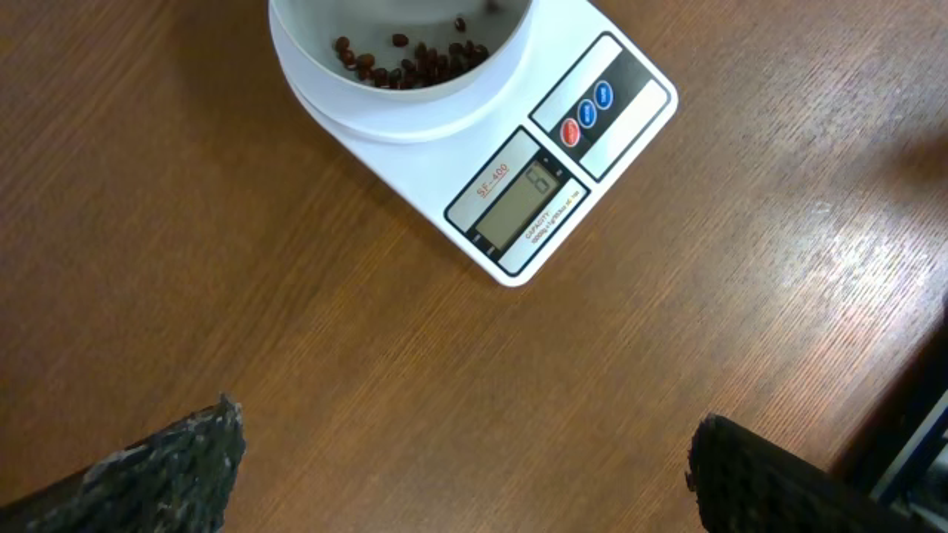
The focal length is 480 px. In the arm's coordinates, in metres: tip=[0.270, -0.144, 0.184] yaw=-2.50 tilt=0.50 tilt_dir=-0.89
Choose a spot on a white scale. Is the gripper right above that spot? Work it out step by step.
White scale: pixel (505, 162)
Where the gripper would land: (478, 338)
Offset right in the picture ≈ 0.014 m
Offset up in the picture ≈ 0.101 m
Picture right, in the arm's axes = (cos(yaw), sin(yaw)) = (cos(-2.50), sin(-2.50)) = (-0.801, -0.598)
Picture up, in the arm's axes = (-sin(yaw), cos(yaw)) = (0.598, -0.801)
Move = offset right × picture right + offset up × picture up = 0.014 × (-0.801, -0.598) + 0.101 × (0.598, -0.801) = (0.049, -0.089) m
Target = tip + move = (0.270, -0.144) + (0.049, -0.089) = (0.319, -0.233) m
Distance to move = √(0.049² + (-0.089)²) = 0.102 m
Lined up (within 0.02 m)? 0.102 ≥ 0.02, so no
